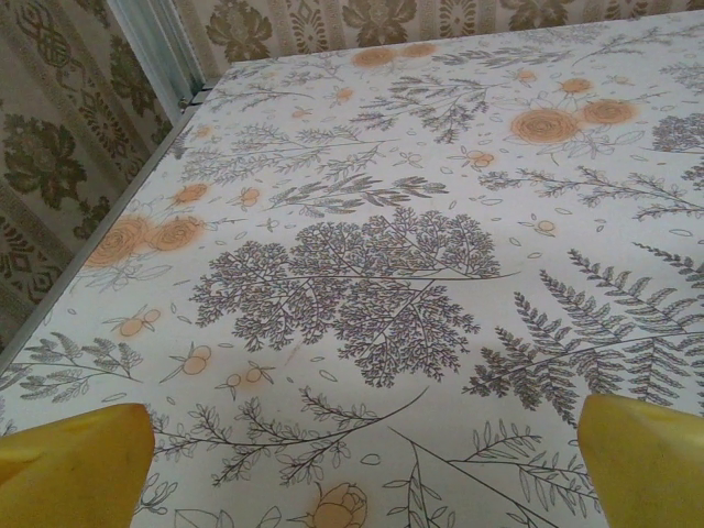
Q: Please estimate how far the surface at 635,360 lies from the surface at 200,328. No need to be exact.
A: 188 mm
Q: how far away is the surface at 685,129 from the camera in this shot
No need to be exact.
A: 247 mm
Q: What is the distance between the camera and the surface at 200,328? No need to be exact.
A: 208 mm
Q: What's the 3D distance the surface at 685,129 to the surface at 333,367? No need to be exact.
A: 245 mm
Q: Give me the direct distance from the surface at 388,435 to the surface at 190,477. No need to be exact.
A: 77 mm
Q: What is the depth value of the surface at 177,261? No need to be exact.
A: 244 mm
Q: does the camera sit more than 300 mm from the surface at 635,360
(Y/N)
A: N
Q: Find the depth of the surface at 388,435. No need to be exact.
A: 159 mm
